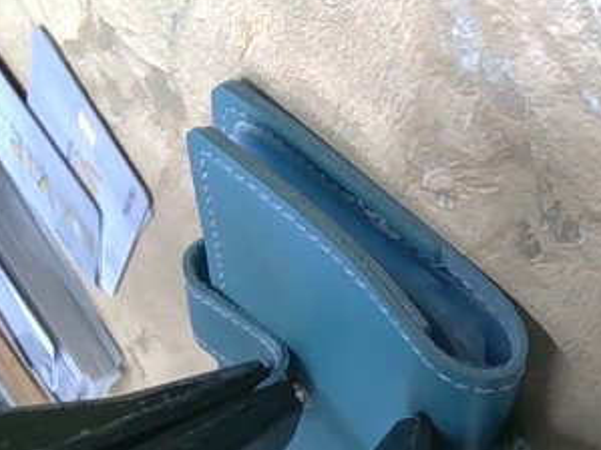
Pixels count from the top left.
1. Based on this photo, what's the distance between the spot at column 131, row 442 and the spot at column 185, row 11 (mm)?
80 mm
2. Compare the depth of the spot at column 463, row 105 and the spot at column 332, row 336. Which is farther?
the spot at column 332, row 336
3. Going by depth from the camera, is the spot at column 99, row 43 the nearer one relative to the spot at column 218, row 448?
no
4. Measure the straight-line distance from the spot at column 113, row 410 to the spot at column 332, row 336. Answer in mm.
39 mm
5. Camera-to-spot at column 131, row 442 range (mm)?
155 mm
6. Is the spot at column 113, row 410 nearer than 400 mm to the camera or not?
yes
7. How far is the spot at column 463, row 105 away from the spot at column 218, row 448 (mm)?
77 mm
